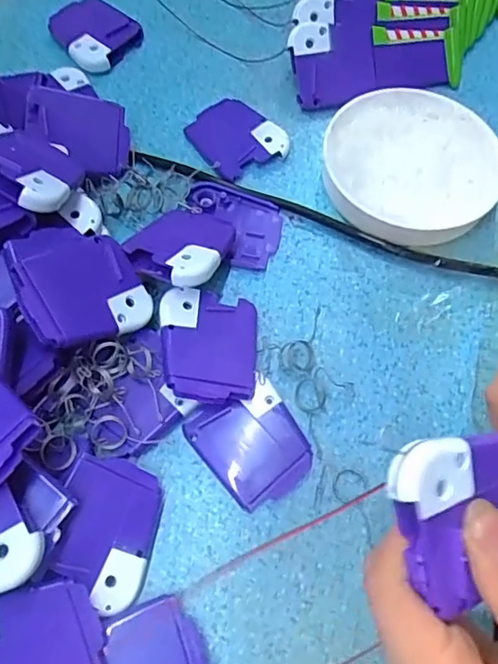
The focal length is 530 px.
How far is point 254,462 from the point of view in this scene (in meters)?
0.27

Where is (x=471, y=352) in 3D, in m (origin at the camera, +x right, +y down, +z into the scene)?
(0.124, 0.012, 0.297)

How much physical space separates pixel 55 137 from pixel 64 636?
261 millimetres

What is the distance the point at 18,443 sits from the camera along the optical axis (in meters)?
0.21

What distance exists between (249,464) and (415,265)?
0.15 m

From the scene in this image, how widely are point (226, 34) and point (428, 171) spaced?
0.602 feet

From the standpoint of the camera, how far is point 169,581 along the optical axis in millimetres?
251

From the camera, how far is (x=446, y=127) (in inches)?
13.06

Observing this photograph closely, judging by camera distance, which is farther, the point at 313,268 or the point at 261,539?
the point at 313,268

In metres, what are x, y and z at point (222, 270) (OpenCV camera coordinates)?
(-0.016, -0.036, 0.313)

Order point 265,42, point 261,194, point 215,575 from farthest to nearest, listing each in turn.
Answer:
point 265,42 → point 261,194 → point 215,575

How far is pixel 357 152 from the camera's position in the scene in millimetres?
326

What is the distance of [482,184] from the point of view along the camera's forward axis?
0.32 m

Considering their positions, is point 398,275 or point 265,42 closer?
point 398,275

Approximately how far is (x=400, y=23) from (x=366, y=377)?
246 mm

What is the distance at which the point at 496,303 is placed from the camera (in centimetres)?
30.7

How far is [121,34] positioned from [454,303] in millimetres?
289

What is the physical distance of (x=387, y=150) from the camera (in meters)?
0.33

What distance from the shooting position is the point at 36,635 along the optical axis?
0.704 ft

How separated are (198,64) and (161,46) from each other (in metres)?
0.03

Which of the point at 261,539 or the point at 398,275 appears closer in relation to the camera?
the point at 261,539

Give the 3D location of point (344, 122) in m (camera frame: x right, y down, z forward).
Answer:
(0.059, -0.130, 0.326)

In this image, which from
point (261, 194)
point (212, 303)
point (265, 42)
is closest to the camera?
point (212, 303)
